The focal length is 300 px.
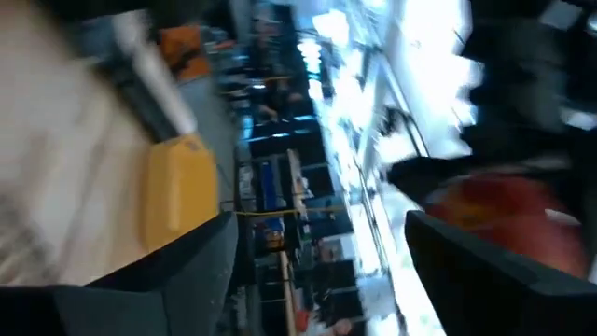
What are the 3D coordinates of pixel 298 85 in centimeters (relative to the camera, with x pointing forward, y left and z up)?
(455.4, -2.1, 127.6)

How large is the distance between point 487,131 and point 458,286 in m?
0.175

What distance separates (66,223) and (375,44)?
14.004 ft

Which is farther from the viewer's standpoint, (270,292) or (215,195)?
(270,292)

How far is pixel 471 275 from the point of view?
74mm

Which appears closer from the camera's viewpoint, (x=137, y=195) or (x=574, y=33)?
(x=574, y=33)

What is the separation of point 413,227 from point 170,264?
0.076 metres

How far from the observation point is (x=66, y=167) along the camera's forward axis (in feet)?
1.057

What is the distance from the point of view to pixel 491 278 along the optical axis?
0.067 meters

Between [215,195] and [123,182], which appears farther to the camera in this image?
[215,195]

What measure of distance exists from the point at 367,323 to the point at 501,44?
329.3cm

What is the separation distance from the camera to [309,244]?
129.29 inches

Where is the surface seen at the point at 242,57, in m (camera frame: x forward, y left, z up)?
(4.512, 0.821, 1.689)

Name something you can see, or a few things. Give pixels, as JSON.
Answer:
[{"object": "apple", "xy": [504, 222]}, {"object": "yellow bin", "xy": [179, 191]}]

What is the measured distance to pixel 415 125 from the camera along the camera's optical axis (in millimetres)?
3465

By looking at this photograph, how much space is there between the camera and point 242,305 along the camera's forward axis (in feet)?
8.823

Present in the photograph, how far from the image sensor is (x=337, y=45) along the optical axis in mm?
4469

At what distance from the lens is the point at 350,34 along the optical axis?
4441 millimetres
